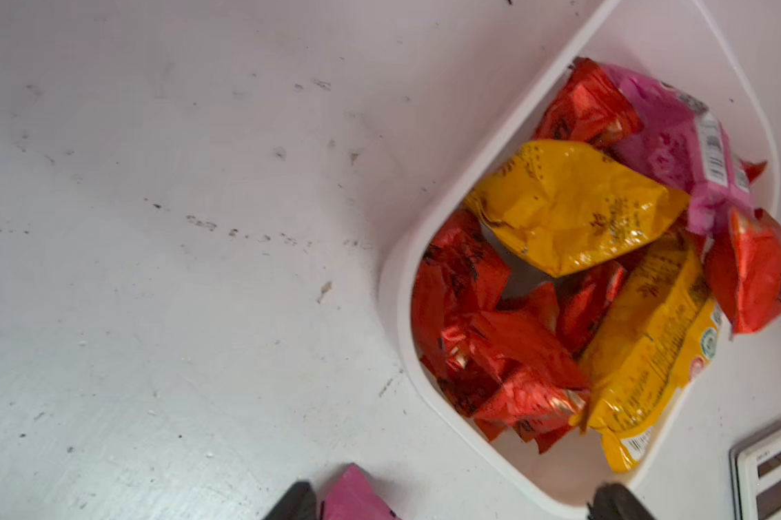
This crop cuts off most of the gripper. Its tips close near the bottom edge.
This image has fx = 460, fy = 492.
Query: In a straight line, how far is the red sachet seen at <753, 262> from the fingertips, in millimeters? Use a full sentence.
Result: The distance separating the red sachet seen at <753, 262> from the fingertips is 181 mm.
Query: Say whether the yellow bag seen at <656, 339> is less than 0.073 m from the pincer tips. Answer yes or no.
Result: No
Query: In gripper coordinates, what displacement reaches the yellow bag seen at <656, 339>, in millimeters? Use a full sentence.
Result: The hand-frame displacement from the fingertips to the yellow bag seen at <656, 339> is 95 mm to the right, 44 mm down and 112 mm forward.
